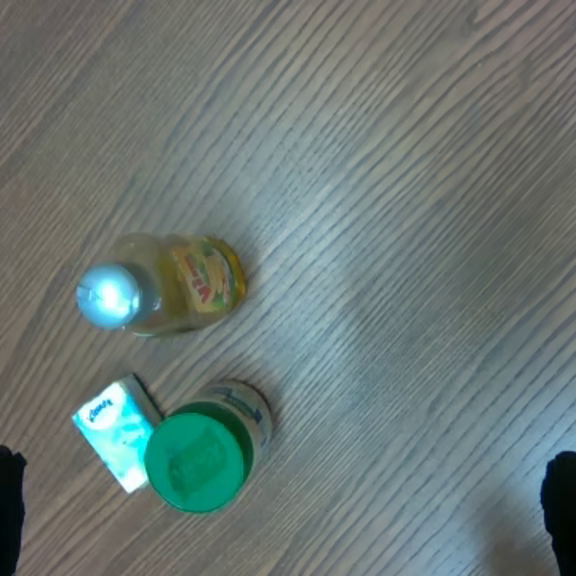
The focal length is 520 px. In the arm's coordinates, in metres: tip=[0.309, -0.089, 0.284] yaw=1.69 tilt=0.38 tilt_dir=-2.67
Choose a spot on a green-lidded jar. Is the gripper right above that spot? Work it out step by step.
Green-lidded jar: at (210, 440)
Going straight down, the gripper lands at: (352, 304)
Offset right in the image ≈ -0.083 m
Offset up in the image ≈ -0.078 m
Image right, in the arm's axes = (cos(yaw), sin(yaw)) = (cos(1.69), sin(1.69)) = (-0.119, 0.993)
Image up, in the arm's axes = (-sin(yaw), cos(yaw)) = (-0.993, -0.119)
Move = offset right × image right + offset up × image up = -0.083 × (-0.119, 0.993) + (-0.078) × (-0.993, -0.119) = (0.087, -0.073) m
Goal = tip + move = (0.309, -0.089) + (0.087, -0.073) = (0.396, -0.162) m
Distance to move = √(0.087² + (-0.073)²) = 0.114 m
Lined up (within 0.02 m)? 0.114 ≥ 0.02, so no
